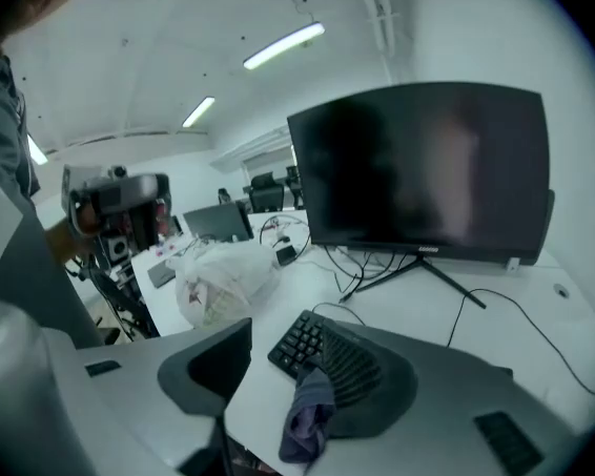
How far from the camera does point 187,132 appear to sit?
3.676 metres

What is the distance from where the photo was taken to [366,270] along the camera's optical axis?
1.527 ft

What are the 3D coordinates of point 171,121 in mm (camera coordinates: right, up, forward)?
(-3226, 3117, 2871)

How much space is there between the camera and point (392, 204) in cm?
32.0

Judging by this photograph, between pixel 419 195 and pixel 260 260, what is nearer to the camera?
pixel 419 195

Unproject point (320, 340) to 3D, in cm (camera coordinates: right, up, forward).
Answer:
(4.6, -19.9, 27.3)

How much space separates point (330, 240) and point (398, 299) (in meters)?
0.233

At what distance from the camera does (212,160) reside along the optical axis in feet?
14.269

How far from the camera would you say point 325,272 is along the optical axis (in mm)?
503

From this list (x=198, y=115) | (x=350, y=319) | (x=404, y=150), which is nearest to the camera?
(x=404, y=150)

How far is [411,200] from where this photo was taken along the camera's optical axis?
0.975 feet

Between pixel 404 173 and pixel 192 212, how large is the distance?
128.1 centimetres

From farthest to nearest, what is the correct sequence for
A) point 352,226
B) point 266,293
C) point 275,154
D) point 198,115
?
point 275,154
point 198,115
point 266,293
point 352,226

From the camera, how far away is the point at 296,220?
3.613 ft

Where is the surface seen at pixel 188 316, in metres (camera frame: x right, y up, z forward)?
(-0.248, -0.182, 0.292)

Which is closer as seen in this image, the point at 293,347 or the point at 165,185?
the point at 165,185

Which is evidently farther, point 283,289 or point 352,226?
point 283,289

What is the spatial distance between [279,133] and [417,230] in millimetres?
3890

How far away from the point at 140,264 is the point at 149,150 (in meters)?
4.057

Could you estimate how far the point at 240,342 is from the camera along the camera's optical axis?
8.2cm

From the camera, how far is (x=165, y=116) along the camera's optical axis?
8.371 feet

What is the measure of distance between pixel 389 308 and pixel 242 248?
40.3cm

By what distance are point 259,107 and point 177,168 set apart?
2.755 metres
